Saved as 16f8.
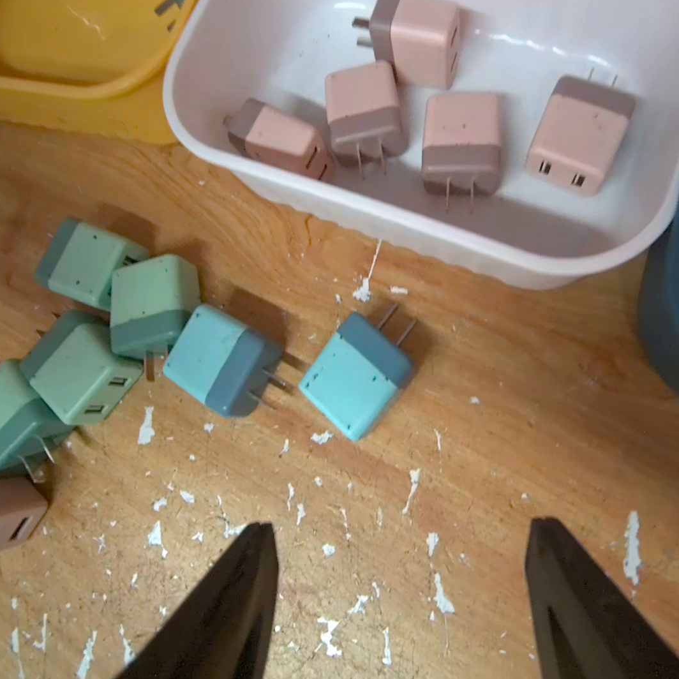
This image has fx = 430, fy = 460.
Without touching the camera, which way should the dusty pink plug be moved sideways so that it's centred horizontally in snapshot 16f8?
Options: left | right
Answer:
left
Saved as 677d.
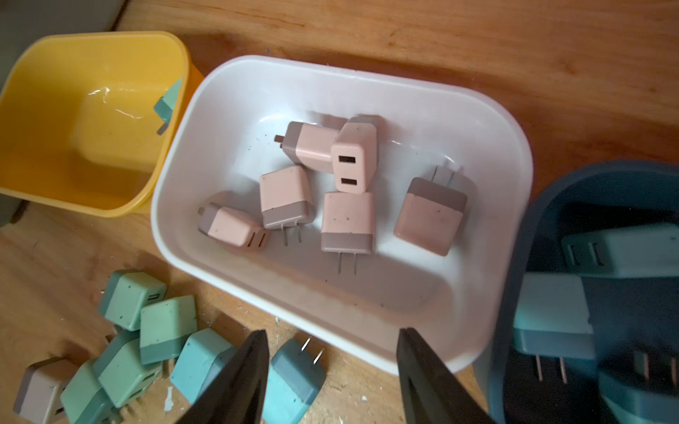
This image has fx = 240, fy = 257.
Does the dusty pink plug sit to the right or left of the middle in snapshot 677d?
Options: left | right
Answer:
left
